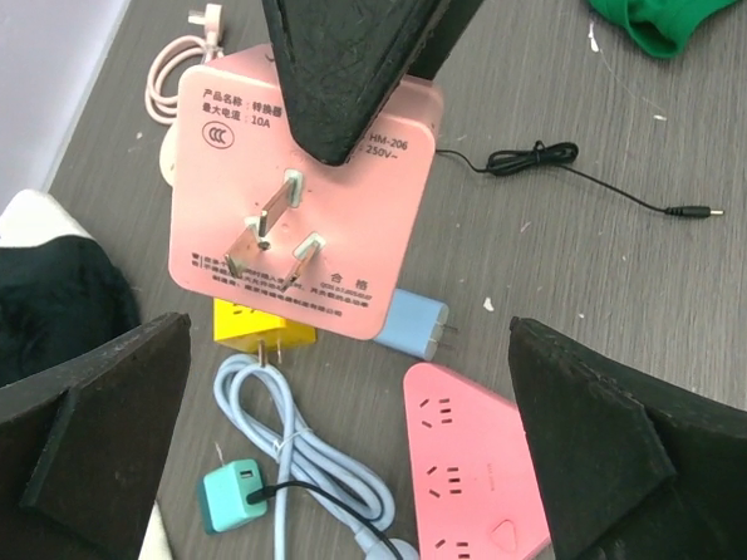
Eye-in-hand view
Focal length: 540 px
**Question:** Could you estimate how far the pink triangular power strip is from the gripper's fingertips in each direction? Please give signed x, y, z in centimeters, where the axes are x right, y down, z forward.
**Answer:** (7.5, 13.3, 16.6)

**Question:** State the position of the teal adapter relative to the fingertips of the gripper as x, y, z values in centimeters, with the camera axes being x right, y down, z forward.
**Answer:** (-8.4, 13.6, 23.1)

